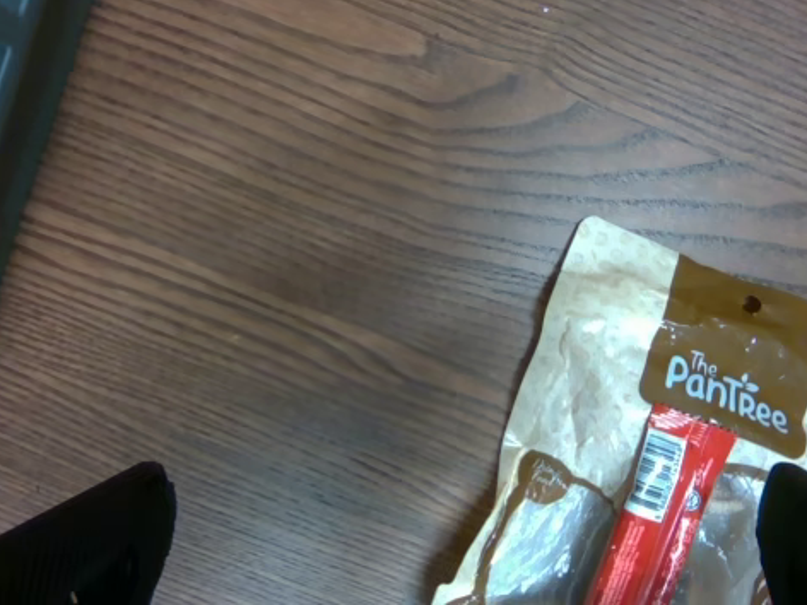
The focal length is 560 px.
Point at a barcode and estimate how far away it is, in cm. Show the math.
Position in the image: (664, 448)
Opposite edges: (643, 517), (669, 434)
Span in the image = sqrt((669 - 643)^2 + (517 - 434)^2) = 87 px
True span ≈ 3.2 cm
Depth = focal length * true span / span in the image = 560 * 3.2 / 87 = 20.6 cm
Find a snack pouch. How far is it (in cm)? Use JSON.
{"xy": [671, 334], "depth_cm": 22.0}
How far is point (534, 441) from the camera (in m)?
0.230
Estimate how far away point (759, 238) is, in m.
0.235
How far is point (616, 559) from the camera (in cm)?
20.8
